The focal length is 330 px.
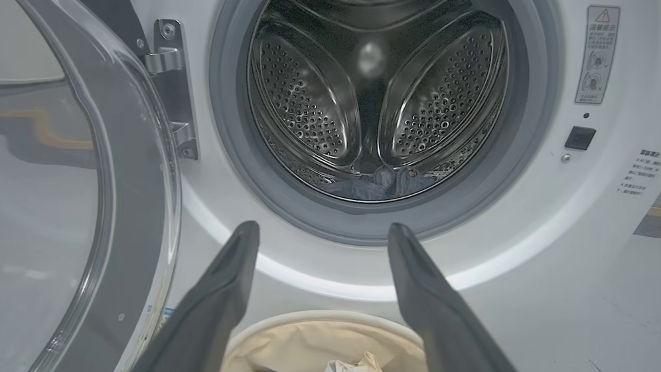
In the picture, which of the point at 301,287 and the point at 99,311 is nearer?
the point at 99,311

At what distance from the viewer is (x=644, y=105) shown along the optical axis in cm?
27.3

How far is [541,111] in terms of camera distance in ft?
0.981

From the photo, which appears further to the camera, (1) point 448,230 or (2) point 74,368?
(1) point 448,230

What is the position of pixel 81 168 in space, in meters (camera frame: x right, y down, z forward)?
(-0.177, -0.012, 0.228)

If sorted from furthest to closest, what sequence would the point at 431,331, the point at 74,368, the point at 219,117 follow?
the point at 219,117
the point at 74,368
the point at 431,331

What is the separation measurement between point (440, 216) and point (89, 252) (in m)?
0.339

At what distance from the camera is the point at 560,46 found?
274 millimetres

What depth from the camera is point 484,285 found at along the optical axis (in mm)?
388

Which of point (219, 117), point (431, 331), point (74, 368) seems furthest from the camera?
point (219, 117)

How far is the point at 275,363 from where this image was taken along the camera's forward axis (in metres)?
0.433

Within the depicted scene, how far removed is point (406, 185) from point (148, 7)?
0.331m

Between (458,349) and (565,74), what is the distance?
12.42 inches

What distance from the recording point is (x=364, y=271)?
42.5cm

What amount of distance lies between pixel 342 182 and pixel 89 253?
0.932 feet

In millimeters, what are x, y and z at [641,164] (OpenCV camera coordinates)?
(296, -21, 295)

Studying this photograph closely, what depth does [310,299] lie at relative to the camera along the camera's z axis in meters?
0.434

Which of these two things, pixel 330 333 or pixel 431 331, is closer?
pixel 431 331

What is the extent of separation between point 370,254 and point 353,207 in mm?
65

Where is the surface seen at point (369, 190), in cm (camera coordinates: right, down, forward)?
(5.2, 0.8, 43.4)

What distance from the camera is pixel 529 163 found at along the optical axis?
0.329 metres

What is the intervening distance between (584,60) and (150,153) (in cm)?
35.3

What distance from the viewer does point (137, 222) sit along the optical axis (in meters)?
0.232
